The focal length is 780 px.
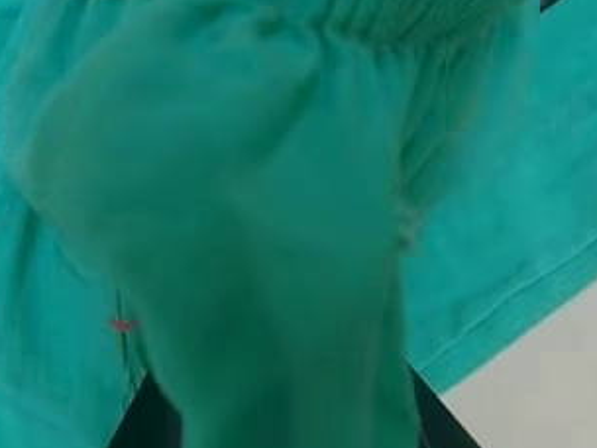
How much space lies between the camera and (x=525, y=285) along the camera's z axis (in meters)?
0.146

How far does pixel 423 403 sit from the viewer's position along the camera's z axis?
0.250 ft

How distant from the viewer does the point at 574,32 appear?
0.155 meters

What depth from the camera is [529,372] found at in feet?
0.486

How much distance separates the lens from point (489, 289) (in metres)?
0.146

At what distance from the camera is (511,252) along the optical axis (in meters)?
0.146

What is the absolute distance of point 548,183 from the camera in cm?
14.9

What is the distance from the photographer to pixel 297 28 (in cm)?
7.0

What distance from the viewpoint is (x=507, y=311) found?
0.479 feet
